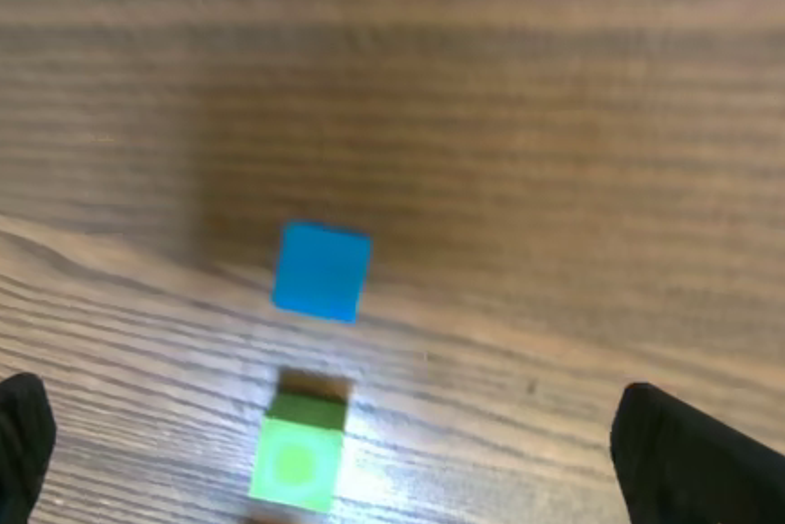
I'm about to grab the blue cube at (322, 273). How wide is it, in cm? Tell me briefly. 2.7 cm wide.
